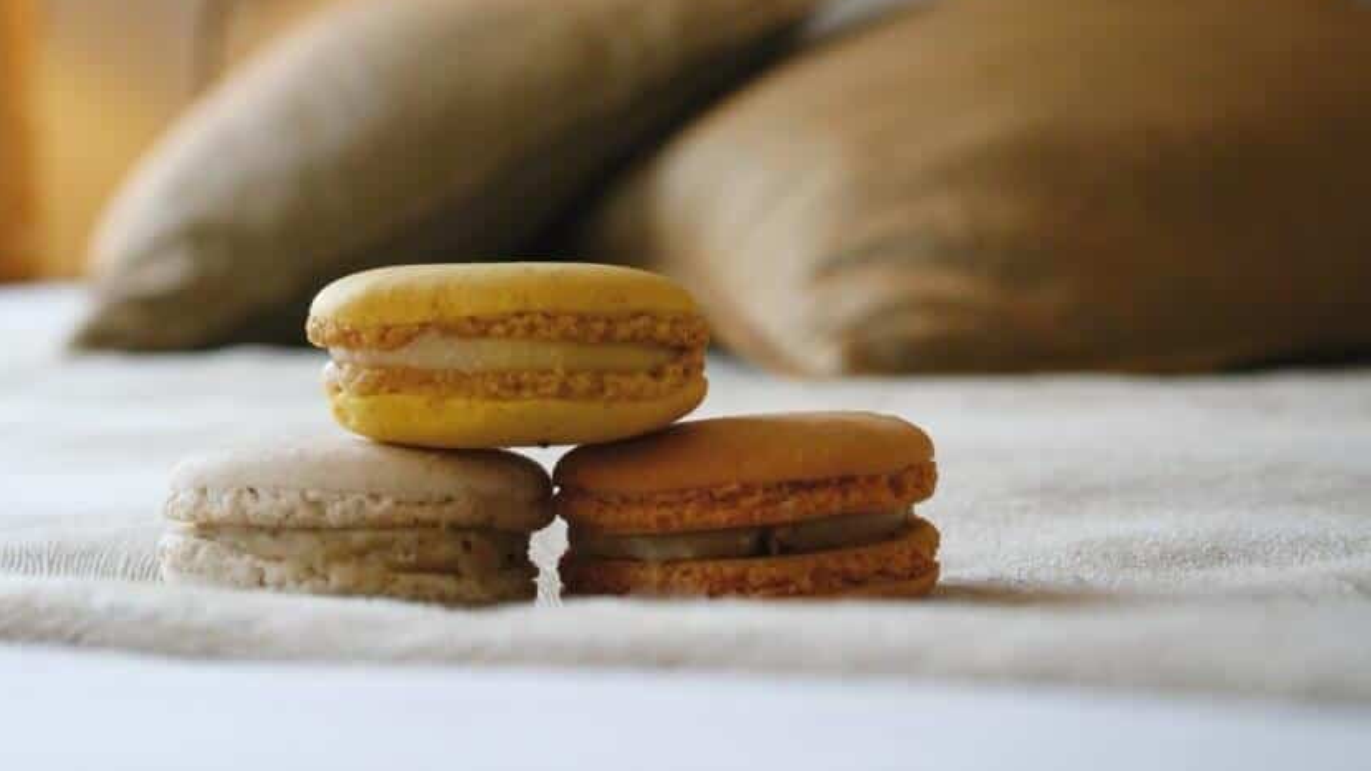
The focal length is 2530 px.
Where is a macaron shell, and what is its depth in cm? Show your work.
Position in the image: (358, 485)
Endpoints: (171, 482), (549, 492)
Span in pixels = sqrt((549 - 171)^2 + (492 - 482)^2) = 378 px
Physical span ≈ 4.4 cm
Distance = focal length * physical span / span in pixels = 2530 * 4.4 / 378 = 29.4 cm
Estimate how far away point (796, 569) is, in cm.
29.3
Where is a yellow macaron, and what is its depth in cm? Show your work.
Position in the image: (508, 354)
Endpoints: (308, 338), (705, 354)
Span in pixels = sqrt((705 - 308)^2 + (354 - 338)^2) = 397 px
Physical span ≈ 4.7 cm
Distance = focal length * physical span / span in pixels = 2530 * 4.7 / 397 = 30.0 cm
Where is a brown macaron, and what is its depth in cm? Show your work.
Position in the image: (753, 510)
Endpoints: (561, 513), (933, 490)
Span in pixels = sqrt((933 - 561)^2 + (513 - 490)^2) = 373 px
Physical span ≈ 4.3 cm
Distance = focal length * physical span / span in pixels = 2530 * 4.3 / 373 = 29.2 cm
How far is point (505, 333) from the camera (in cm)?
29.7
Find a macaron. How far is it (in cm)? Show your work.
Position in the image: (358, 521)
Endpoints: (167, 515), (543, 526)
Span in pixels = sqrt((543 - 167)^2 + (526 - 515)^2) = 376 px
Physical span ≈ 4.4 cm
Distance = focal length * physical span / span in pixels = 2530 * 4.4 / 376 = 29.6 cm
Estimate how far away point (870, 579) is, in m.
0.295
